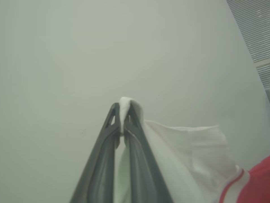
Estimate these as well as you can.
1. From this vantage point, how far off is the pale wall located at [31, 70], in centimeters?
49.7 cm from the camera.
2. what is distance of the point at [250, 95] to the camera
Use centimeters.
About 77.1 cm from the camera.
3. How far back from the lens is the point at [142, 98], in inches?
That's 24.0 in.
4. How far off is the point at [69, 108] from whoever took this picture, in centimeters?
I'd estimate 51.9 cm.
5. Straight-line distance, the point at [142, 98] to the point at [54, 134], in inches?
About 14.8 in.
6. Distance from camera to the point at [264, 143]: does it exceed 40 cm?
Yes.
